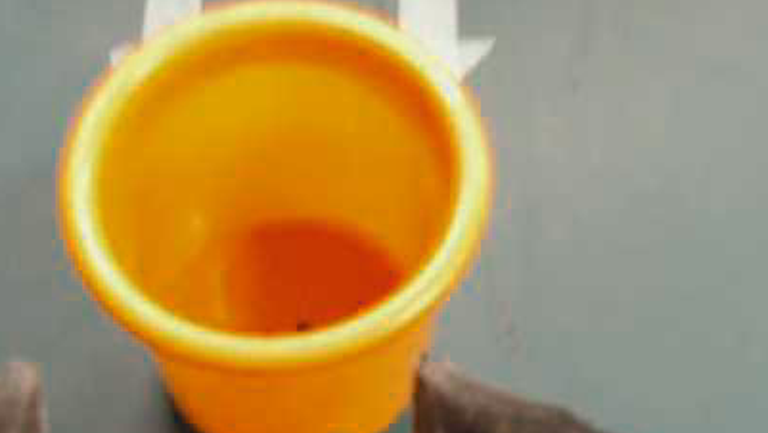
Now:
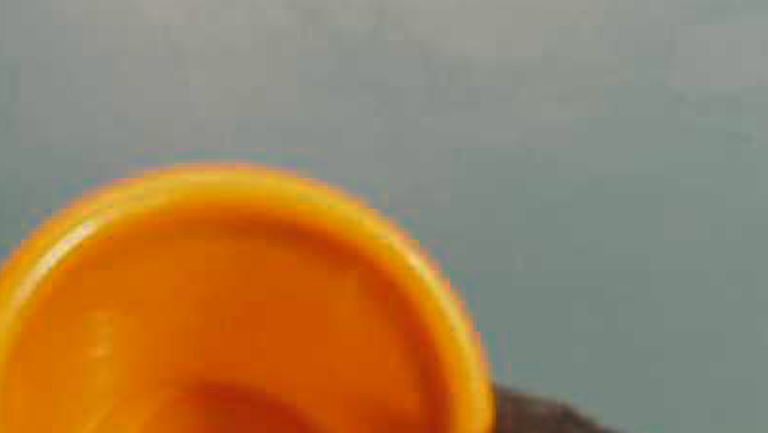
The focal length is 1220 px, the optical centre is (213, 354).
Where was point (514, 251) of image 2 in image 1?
out of view
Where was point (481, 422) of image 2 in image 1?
moved
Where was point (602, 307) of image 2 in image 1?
out of view
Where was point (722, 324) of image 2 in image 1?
out of view
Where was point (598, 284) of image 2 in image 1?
out of view
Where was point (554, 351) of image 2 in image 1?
out of view
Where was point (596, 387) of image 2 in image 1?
out of view
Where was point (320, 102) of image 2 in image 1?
out of view
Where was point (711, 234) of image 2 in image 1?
out of view
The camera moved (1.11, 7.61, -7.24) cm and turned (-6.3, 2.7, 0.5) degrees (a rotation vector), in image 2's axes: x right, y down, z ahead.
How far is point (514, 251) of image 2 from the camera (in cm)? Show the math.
Same point in image 1: out of view, so can't triangulate
Depth by eye ~ 24.8 cm
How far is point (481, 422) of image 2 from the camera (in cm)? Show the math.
Same point in image 1: it moved, so can't triangulate
Depth by eye ~ 13.1 cm
